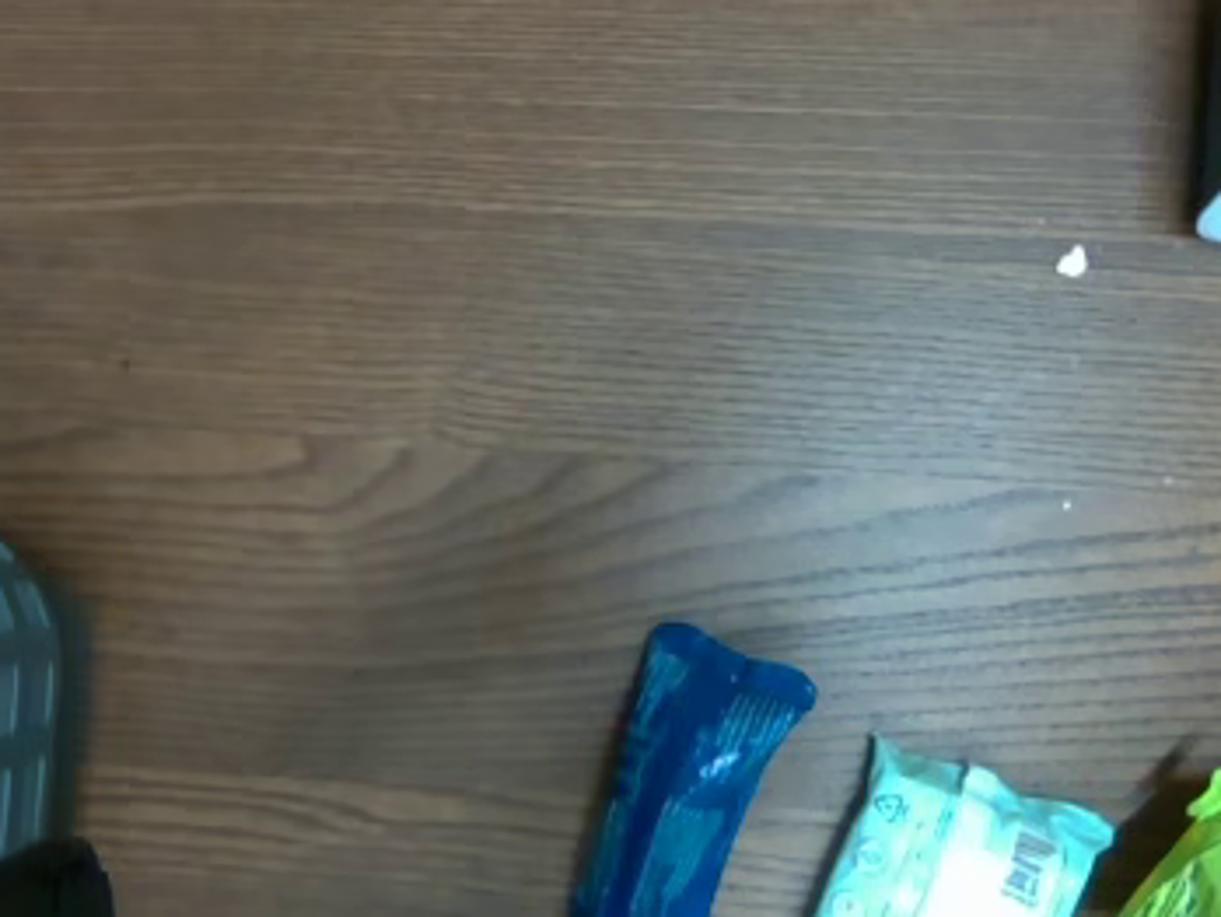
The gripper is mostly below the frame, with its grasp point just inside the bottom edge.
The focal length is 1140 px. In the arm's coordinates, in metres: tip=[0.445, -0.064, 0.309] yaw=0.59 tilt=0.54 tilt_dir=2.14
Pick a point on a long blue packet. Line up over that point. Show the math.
Long blue packet: pixel (725, 705)
Where the gripper would land: (679, 678)
Gap right in the image ≈ 0.015 m
Gap up in the image ≈ -0.008 m
Image right, in the arm's axes = (cos(yaw), sin(yaw)) = (cos(0.59), sin(0.59)) = (0.831, 0.556)
Image up, in the arm's axes = (-sin(yaw), cos(yaw)) = (-0.556, 0.831)
Move = gap right × image right + gap up × image up = 0.015 × (0.831, 0.556) + (-0.008) × (-0.556, 0.831) = (0.017, 0.002) m
Target = tip + move = (0.445, -0.064) + (0.017, 0.002) = (0.462, -0.062) m
Length of the move = √(0.017² + 0.002²) = 0.017 m
Lined up before moving (within 0.02 m)? 0.017 < 0.02, so yes
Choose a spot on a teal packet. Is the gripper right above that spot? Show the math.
Teal packet: pixel (963, 862)
Where the gripper would land: (679, 678)
Gap right in the image ≈ 0.094 m
Gap up in the image ≈ -0.058 m
Image right, in the arm's axes = (cos(yaw), sin(yaw)) = (cos(0.59), sin(0.59)) = (0.831, 0.556)
Image up, in the arm's axes = (-sin(yaw), cos(yaw)) = (-0.556, 0.831)
Move = gap right × image right + gap up × image up = 0.094 × (0.831, 0.556) + (-0.058) × (-0.556, 0.831) = (0.110, 0.004) m
Target = tip + move = (0.445, -0.064) + (0.110, 0.004) = (0.555, -0.060) m
Length of the move = √(0.110² + 0.004²) = 0.110 m
Lined up (within 0.02 m)? 0.110 ≥ 0.02, so no
